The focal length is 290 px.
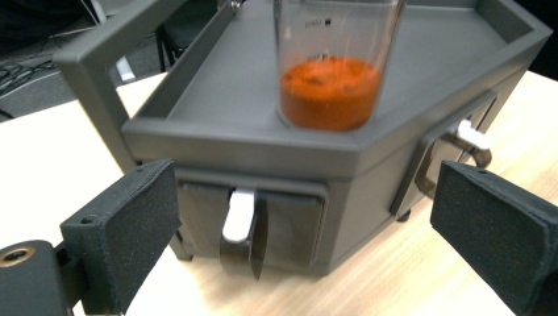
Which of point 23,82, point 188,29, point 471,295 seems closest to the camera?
point 471,295

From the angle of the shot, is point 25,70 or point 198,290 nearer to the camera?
point 198,290

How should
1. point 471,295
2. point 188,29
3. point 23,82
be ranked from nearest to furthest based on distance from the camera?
point 471,295 → point 188,29 → point 23,82

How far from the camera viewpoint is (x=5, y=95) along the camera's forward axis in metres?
1.89

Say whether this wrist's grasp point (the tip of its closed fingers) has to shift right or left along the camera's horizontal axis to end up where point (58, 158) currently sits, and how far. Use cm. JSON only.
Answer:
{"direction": "left", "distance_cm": 26.7}

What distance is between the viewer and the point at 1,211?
282 mm

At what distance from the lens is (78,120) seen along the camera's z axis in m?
0.38

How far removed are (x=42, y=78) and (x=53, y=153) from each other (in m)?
2.30

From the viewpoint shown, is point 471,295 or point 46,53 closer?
point 471,295

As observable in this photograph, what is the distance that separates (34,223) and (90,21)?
2795 millimetres

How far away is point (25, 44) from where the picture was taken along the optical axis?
2.17m

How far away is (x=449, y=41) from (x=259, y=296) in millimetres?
278

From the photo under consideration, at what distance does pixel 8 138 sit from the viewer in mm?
356

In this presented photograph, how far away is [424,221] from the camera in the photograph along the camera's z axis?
267 millimetres

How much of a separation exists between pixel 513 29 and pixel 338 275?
25.9 cm

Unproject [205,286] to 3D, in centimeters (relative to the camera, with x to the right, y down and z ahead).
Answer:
(-5.8, 10.1, 22.4)

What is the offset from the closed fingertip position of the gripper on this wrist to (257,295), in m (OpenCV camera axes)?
(-0.026, 0.098, 0.105)

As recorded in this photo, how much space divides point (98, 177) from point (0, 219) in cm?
8.9

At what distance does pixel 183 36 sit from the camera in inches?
49.96

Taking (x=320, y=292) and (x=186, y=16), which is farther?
(x=186, y=16)

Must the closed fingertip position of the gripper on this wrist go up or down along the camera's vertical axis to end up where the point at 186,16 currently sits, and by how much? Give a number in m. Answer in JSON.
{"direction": "up", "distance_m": 0.669}

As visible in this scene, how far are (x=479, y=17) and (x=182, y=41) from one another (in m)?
1.24

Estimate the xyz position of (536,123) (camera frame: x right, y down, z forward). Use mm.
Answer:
(340, -47, 375)

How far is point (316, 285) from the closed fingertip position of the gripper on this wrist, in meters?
0.14

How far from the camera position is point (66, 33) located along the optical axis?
233.3cm

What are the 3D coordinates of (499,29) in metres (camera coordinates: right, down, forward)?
(0.208, -0.121, 0.267)

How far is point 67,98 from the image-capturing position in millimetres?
1866
